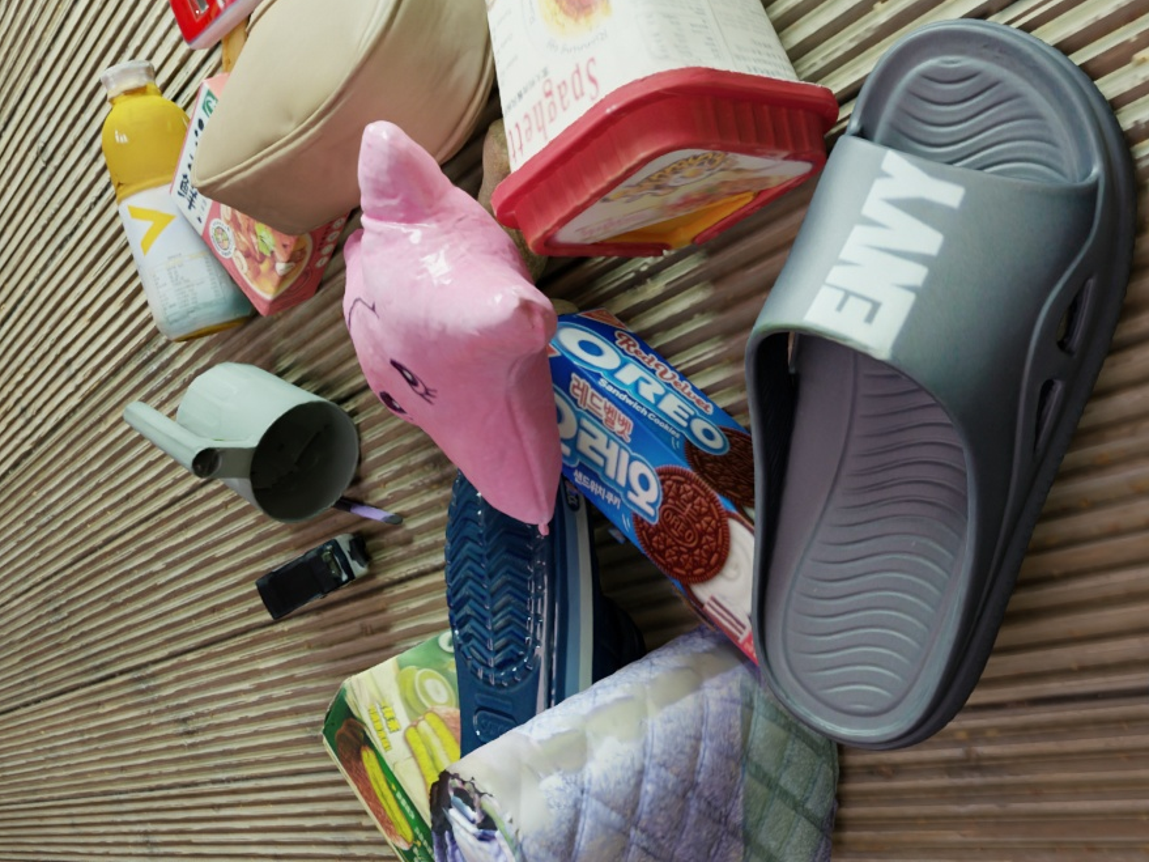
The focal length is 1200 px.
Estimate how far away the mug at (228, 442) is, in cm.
78.6
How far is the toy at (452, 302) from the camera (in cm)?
51.9
